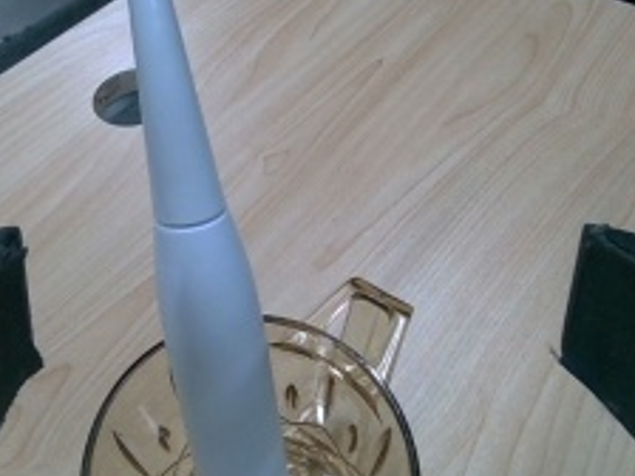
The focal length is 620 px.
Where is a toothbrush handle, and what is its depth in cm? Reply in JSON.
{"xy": [185, 185], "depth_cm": 12.4}
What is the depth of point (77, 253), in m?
0.30
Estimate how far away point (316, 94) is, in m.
0.35
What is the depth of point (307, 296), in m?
0.28
